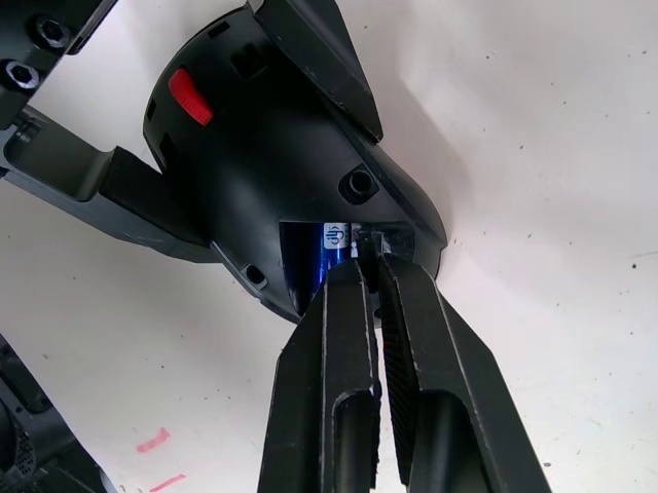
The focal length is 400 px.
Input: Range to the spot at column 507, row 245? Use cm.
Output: 12.0 cm
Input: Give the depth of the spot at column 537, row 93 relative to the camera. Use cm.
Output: 10.7 cm
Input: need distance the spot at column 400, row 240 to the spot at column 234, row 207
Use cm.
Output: 4.6 cm
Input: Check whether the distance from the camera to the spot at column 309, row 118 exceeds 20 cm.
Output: no
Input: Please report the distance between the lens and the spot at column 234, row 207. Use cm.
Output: 11.0 cm
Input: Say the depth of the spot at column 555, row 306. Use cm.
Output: 12.1 cm
